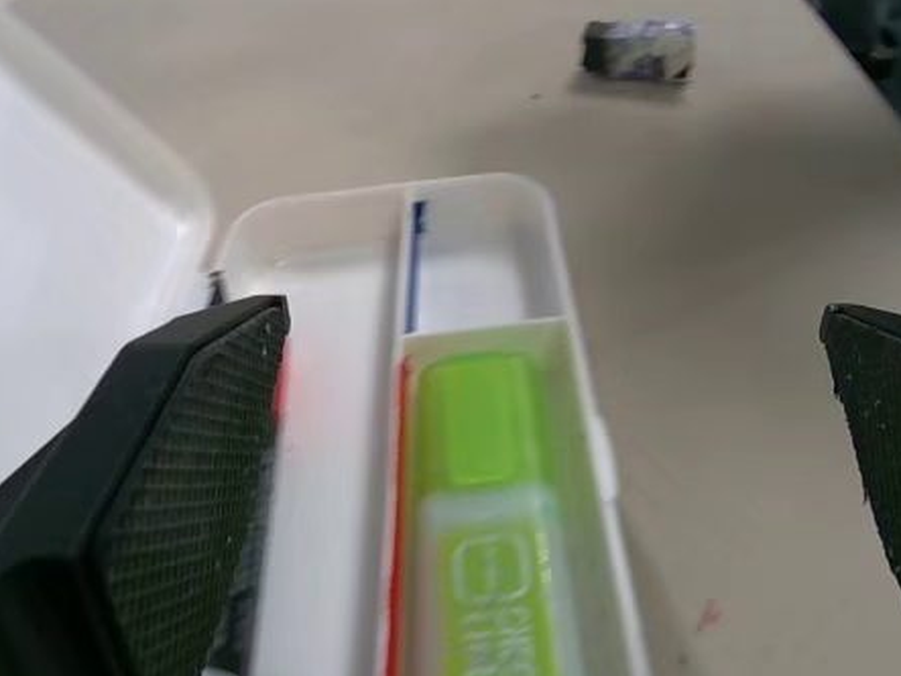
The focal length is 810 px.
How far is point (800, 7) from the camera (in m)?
0.322
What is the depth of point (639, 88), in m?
0.283
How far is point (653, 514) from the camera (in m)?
0.156
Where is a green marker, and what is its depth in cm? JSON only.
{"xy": [495, 674], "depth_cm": 12.0}
